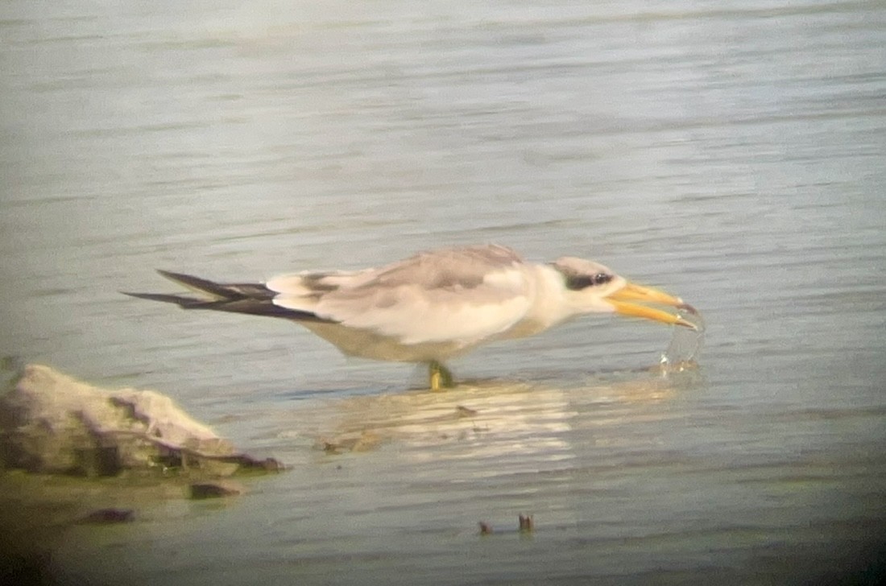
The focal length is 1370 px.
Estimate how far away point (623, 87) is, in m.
0.94
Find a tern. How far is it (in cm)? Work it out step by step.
Location: (436, 302)
Edge pixels: (126, 293), (689, 307)
Size in the image = sqrt((689 - 126)^2 + (307 - 293)^2) = 563 px
Physical size: about 40.0 cm
Distance from the camera = focal length * physical size / size in the image = 1370 * 40.0 / 563 = 97.3 cm
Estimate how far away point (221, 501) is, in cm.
101.6
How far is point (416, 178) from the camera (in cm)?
94.3
